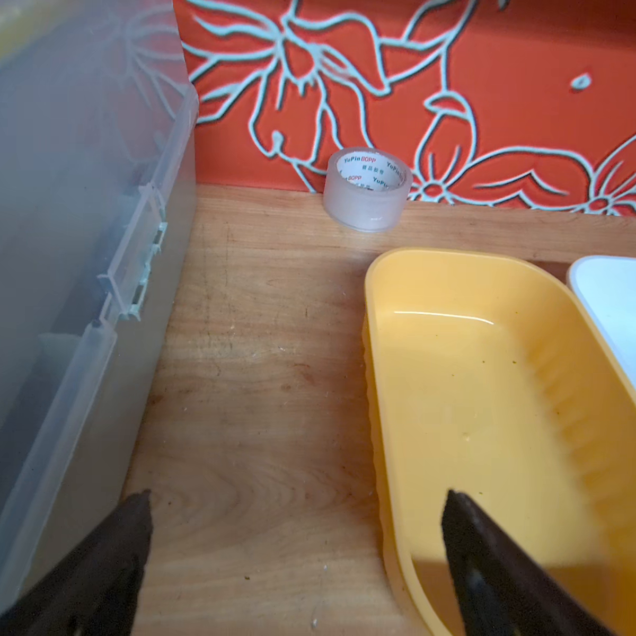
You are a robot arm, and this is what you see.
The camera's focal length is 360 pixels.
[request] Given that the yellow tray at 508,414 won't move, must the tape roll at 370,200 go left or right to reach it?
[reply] right
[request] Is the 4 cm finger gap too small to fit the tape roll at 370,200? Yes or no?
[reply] yes
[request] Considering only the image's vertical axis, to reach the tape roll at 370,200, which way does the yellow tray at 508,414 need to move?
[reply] up
